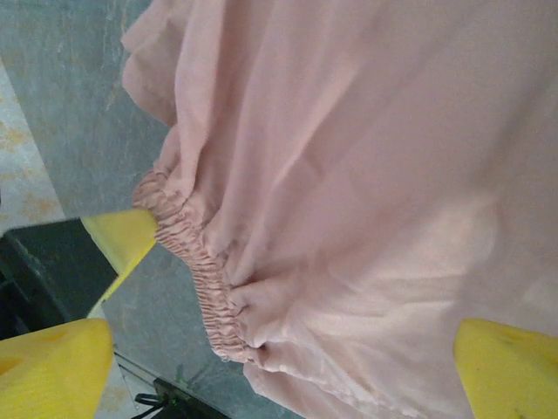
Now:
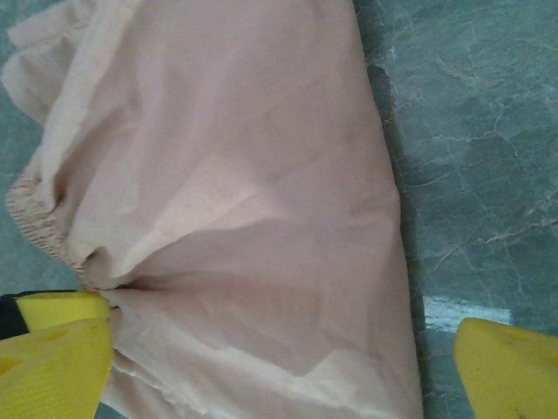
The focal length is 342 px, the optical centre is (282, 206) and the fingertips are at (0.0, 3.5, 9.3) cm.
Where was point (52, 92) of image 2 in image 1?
[165, 83]
